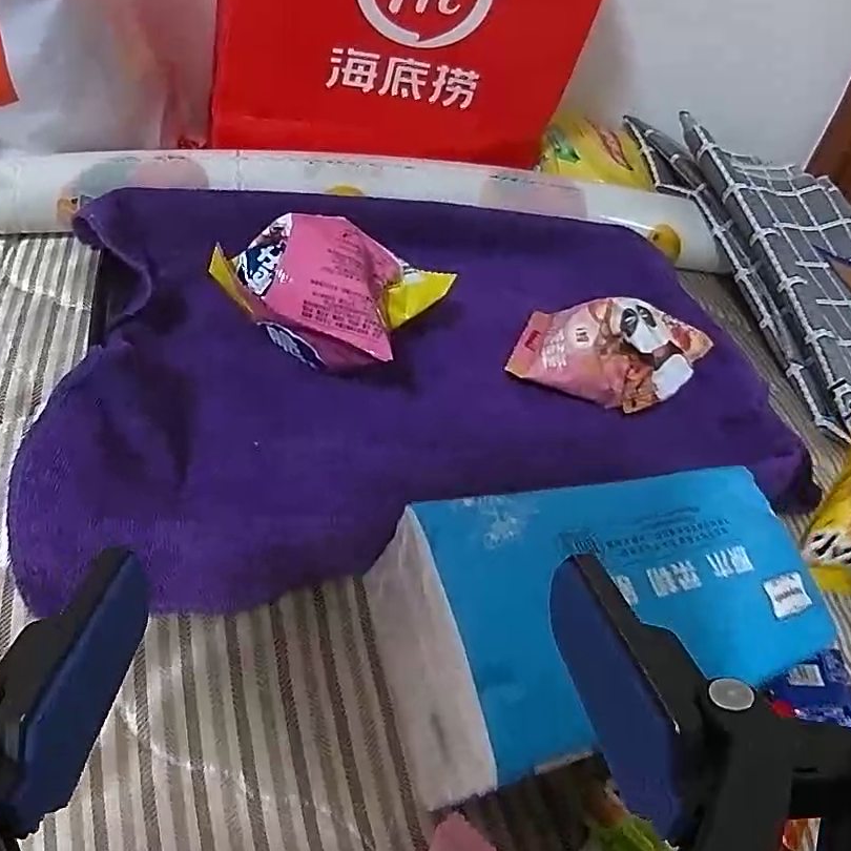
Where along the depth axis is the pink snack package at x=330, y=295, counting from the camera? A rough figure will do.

About 25 centimetres.

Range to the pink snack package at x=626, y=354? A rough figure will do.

About 29 centimetres.

